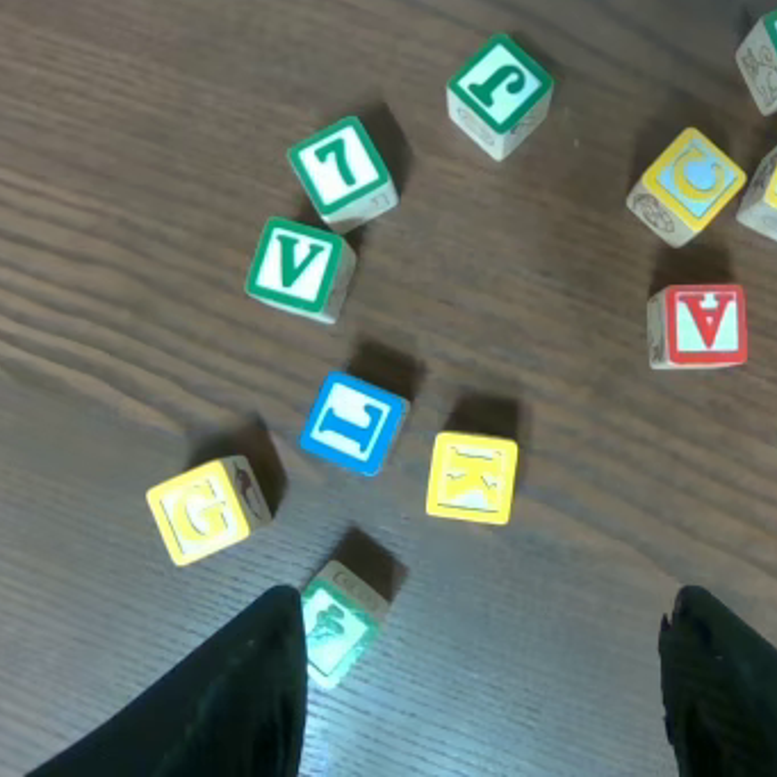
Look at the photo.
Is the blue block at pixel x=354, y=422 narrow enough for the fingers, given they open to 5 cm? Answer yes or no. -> Yes.
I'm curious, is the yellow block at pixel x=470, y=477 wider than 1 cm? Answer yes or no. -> Yes.
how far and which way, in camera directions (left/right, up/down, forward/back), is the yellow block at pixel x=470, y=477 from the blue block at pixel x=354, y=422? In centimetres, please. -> Right 4.2 cm; down 1.9 cm; back 0.1 cm.
